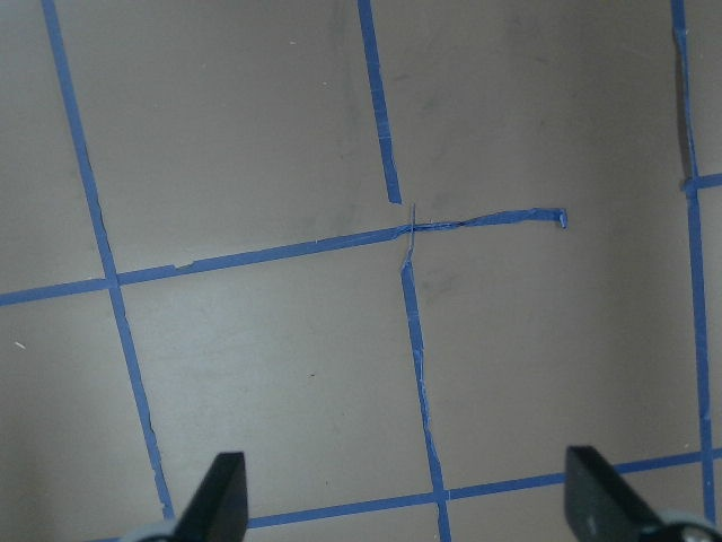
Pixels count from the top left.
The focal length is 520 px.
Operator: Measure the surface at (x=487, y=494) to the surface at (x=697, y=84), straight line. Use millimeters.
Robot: 384 mm or so.
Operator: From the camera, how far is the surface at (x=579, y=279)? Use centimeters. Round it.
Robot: Depth: 44 cm.
